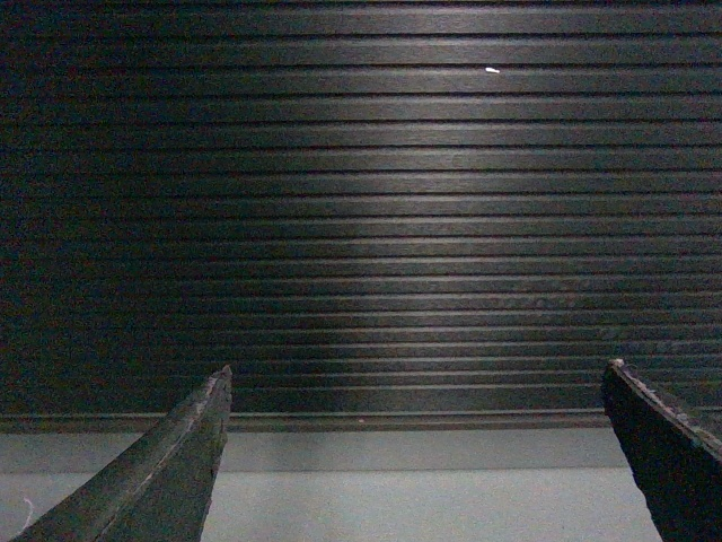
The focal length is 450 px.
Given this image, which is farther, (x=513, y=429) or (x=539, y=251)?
(x=513, y=429)

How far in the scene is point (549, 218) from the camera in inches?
16.98

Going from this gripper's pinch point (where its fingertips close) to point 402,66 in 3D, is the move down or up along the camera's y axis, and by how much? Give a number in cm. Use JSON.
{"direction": "up", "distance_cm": 19.7}

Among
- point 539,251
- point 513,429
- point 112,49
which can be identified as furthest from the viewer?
point 513,429

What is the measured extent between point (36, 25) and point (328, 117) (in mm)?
232

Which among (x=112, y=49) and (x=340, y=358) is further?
(x=340, y=358)

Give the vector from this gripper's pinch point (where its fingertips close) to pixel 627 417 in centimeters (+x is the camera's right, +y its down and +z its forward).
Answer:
(4.1, 0.4, -1.3)

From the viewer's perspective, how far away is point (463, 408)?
21.93 inches

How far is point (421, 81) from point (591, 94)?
14.3 cm

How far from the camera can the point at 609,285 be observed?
467 mm

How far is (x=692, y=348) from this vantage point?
1.652 ft

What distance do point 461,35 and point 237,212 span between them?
24.5cm

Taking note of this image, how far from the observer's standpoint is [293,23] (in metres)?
0.352

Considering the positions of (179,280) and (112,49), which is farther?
(179,280)

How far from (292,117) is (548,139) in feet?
0.728

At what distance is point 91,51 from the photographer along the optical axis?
0.358 meters

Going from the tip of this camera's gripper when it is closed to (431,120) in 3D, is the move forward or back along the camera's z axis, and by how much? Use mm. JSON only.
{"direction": "forward", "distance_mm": 285}

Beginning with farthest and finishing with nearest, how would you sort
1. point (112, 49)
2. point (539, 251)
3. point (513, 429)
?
1. point (513, 429)
2. point (539, 251)
3. point (112, 49)

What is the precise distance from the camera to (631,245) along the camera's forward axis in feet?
1.458

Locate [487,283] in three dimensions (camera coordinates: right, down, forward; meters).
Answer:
(0.123, 0.004, 0.469)

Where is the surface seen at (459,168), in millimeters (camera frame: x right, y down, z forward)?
(81, -100, 407)

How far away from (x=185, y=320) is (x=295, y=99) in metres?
0.256

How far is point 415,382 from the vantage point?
0.534 m

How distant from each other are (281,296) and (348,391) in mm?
151

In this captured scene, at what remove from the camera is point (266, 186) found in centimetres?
41.1

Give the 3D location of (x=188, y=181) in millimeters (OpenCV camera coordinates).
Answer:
(-163, -89, 408)

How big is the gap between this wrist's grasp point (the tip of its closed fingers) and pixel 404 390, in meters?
0.454
